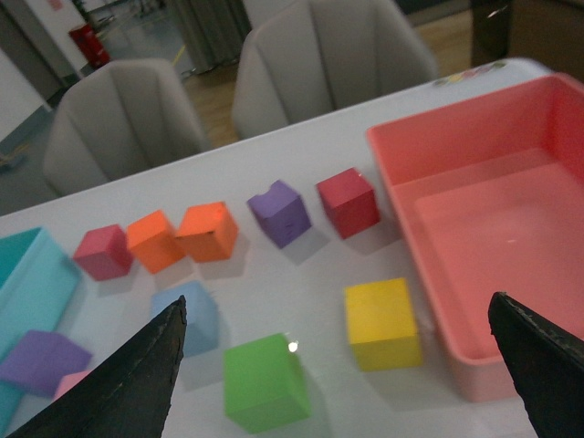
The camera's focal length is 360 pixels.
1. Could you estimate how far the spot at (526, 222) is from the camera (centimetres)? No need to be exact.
43
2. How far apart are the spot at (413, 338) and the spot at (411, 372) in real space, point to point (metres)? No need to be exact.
0.06
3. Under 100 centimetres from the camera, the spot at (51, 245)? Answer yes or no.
Yes.
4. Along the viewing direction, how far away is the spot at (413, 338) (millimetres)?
310
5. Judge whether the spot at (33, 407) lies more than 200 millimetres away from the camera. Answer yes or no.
Yes.
